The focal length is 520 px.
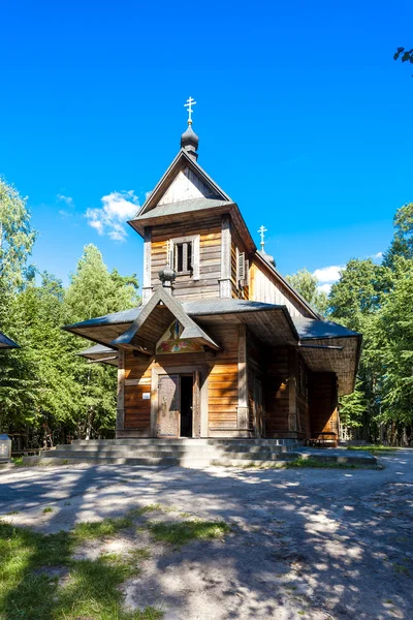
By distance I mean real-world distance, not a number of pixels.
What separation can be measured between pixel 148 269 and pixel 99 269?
2059 cm

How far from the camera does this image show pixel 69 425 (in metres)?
33.1

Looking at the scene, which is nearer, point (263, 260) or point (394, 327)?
point (263, 260)

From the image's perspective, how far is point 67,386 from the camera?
27844mm

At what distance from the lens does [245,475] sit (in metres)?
9.39

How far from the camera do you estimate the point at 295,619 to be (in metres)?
3.73

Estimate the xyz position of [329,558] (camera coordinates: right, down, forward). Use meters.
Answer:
(1.14, 2.29, 4.80)

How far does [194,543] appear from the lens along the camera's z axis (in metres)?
5.00

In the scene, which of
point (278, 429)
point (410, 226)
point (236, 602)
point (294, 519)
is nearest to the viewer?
point (236, 602)

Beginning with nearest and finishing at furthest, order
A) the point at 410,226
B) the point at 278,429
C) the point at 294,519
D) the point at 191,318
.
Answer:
the point at 294,519 < the point at 191,318 < the point at 278,429 < the point at 410,226

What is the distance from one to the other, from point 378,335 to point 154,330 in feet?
73.1

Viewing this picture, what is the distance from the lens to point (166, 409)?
1533 centimetres

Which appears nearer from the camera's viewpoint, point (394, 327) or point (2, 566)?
point (2, 566)

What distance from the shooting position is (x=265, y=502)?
6852 mm

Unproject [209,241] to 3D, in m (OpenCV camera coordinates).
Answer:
(0.08, -2.21, 16.72)

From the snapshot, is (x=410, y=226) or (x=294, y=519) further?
(x=410, y=226)

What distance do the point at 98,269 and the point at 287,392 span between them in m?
22.6

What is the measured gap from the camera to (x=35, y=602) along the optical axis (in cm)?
374

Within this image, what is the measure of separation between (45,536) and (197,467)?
6.00 m

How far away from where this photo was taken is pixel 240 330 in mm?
14961

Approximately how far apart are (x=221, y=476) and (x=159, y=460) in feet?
8.14

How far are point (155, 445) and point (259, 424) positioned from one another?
4.63m

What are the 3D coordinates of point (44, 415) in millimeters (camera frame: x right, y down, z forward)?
(-8277, 5421, 26594)
